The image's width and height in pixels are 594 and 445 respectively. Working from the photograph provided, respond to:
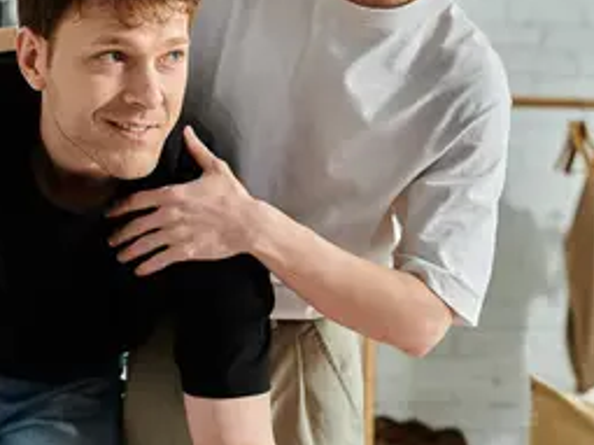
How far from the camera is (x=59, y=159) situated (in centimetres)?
193

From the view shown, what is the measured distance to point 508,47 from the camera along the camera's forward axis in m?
4.72

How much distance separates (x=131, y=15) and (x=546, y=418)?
2206 mm

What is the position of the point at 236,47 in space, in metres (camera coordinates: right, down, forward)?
(-0.09, -0.26, 2.18)

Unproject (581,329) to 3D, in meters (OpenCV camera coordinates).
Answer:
(0.80, 0.30, 4.28)

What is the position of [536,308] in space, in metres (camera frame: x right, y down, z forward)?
(0.75, 0.27, 4.72)

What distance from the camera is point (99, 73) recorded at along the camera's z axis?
5.87 feet

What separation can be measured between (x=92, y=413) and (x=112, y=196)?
13.5 inches

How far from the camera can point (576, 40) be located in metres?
4.74

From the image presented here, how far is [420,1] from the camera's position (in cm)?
217

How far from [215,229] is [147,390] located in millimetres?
362

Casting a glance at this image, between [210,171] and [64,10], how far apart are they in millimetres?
278

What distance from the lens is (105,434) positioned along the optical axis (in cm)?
210

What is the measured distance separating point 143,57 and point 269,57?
0.41m

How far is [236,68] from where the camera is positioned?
2.18 m

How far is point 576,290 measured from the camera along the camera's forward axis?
430 cm

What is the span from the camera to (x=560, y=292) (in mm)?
4721

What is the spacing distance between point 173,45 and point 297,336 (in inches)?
25.7
